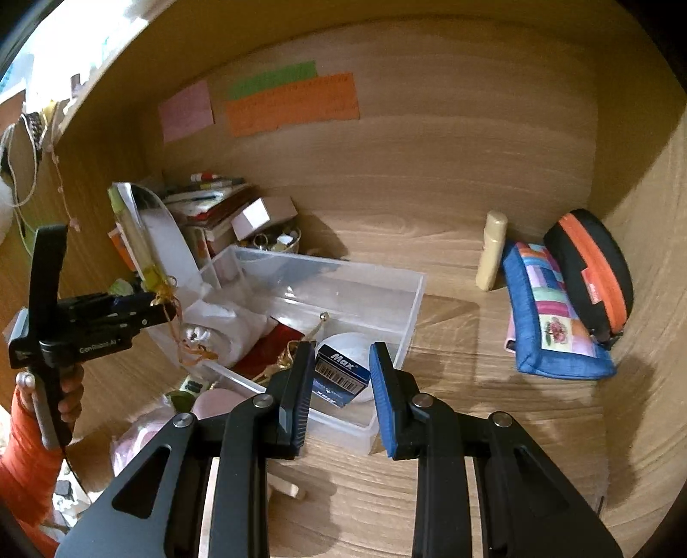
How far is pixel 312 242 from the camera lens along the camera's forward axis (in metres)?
0.419

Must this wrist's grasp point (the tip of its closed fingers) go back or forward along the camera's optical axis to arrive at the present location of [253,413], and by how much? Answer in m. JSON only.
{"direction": "back", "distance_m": 0.061}

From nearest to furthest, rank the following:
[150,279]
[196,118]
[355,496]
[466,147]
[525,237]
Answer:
[355,496]
[466,147]
[525,237]
[196,118]
[150,279]

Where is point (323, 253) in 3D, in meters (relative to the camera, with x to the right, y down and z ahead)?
(-0.025, -0.050, 0.423)

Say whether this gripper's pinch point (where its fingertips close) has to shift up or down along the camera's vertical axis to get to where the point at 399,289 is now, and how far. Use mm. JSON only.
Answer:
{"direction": "up", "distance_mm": 31}

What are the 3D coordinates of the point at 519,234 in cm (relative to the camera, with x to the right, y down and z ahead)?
(24.2, -6.7, 29.3)

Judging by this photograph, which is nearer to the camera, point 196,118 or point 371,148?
point 371,148

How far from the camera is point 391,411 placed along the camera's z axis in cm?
7.2

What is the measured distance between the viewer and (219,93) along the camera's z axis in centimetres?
30.0

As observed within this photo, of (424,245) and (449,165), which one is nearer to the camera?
(449,165)

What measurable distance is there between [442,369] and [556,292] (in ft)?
0.465

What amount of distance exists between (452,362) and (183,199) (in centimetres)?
42.6

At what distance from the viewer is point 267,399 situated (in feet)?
0.250

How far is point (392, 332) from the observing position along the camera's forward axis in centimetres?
28.4

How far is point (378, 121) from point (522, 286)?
0.251 m

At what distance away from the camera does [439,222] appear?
1.091ft

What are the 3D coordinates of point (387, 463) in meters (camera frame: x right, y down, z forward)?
(0.038, 0.143, 0.173)

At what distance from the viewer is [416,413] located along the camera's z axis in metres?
0.072

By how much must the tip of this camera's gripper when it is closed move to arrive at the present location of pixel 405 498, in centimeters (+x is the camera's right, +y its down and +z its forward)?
(4.8, 12.5, 1.7)

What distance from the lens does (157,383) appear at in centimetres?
25.4

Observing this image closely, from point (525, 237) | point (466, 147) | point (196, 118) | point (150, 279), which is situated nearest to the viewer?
point (466, 147)

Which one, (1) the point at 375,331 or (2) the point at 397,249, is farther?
(2) the point at 397,249

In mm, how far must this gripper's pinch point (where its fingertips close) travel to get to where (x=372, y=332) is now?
162

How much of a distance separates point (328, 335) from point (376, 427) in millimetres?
159

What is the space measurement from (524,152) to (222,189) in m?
0.402

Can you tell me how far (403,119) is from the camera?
0.265 m

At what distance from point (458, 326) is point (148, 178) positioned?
59.8 centimetres
